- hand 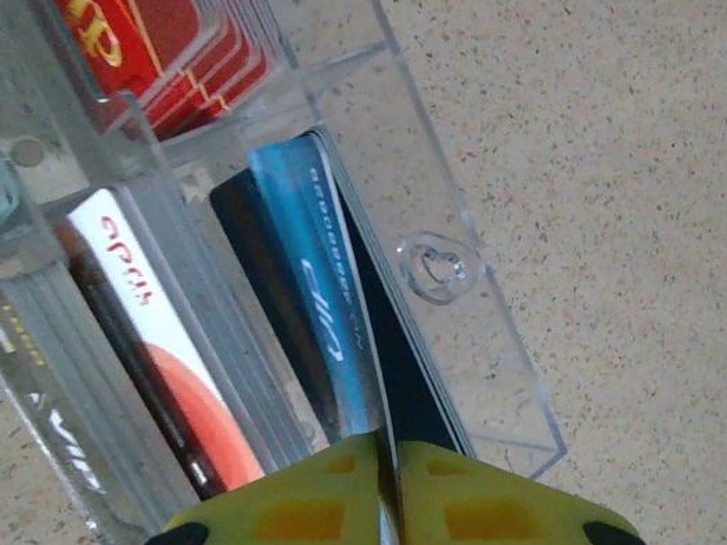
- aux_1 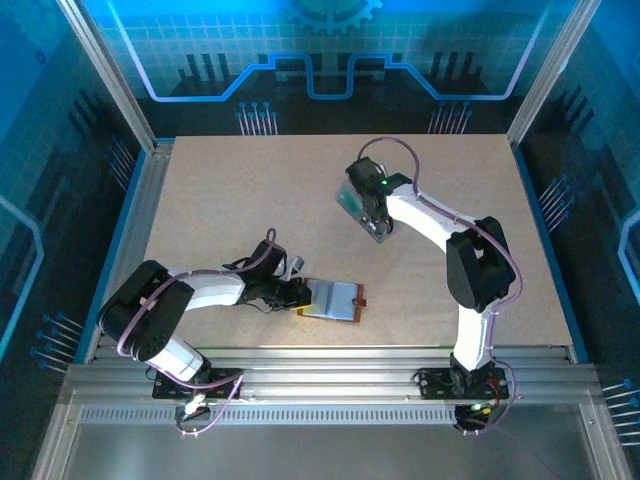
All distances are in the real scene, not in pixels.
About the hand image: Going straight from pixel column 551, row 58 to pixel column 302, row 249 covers 22 cm.
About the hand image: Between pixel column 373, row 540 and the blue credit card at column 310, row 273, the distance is 5 cm.
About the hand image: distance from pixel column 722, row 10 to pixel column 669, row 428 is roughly 26 cm
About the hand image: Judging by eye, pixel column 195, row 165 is 18 cm from the camera.
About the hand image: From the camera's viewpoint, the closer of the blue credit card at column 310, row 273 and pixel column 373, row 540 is pixel column 373, row 540.
